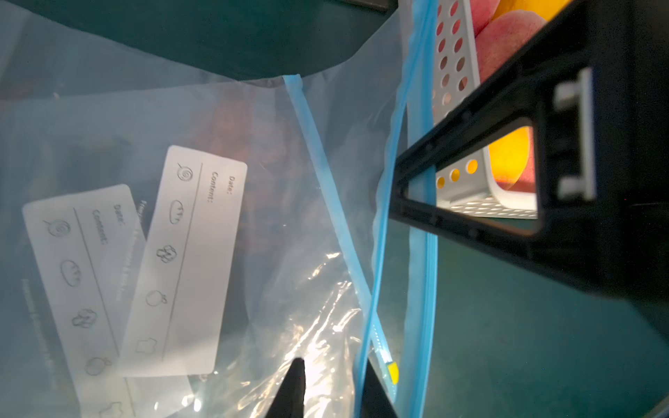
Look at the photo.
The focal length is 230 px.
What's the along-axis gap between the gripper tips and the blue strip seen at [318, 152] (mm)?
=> About 135 mm.
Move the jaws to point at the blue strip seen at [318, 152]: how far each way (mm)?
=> Left by 10 mm, up by 51 mm.
